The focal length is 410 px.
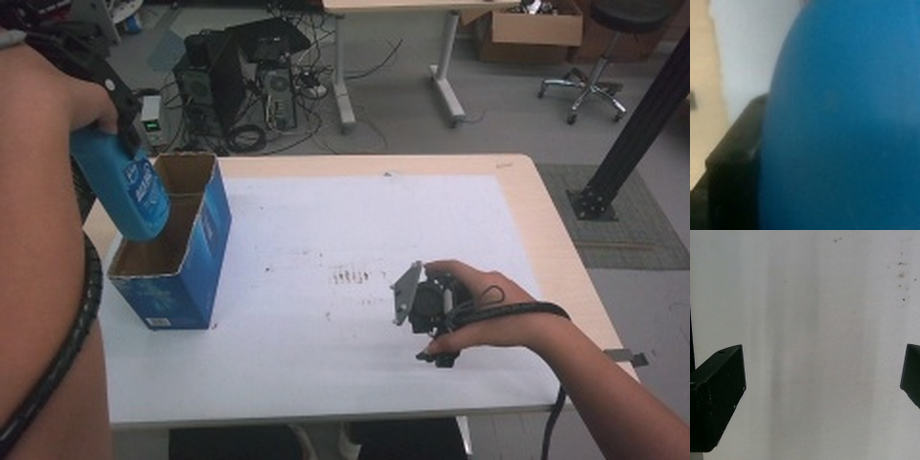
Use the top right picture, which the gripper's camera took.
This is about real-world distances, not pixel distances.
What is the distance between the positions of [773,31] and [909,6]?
0.36 metres

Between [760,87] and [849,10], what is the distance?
0.38m

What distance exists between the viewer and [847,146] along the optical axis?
0.223ft

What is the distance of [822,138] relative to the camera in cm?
7.0

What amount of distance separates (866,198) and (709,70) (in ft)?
1.38

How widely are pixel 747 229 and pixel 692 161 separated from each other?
0.44 m

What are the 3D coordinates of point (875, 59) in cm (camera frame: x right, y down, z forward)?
(1.3, -1.0, 7.2)

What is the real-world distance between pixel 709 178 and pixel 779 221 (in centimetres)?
1.6

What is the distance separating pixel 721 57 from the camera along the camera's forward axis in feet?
1.48

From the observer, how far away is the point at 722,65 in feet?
1.49

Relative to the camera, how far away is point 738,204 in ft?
0.26

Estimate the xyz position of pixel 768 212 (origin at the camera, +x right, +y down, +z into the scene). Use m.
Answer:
(-0.006, 0.017, 0.075)

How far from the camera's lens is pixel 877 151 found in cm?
6.6

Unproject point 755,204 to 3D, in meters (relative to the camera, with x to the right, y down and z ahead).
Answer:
(-0.009, 0.017, 0.079)

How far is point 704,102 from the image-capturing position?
0.48m

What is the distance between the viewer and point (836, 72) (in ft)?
0.24

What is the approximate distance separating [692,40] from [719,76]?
4.7 centimetres

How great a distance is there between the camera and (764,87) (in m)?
0.45
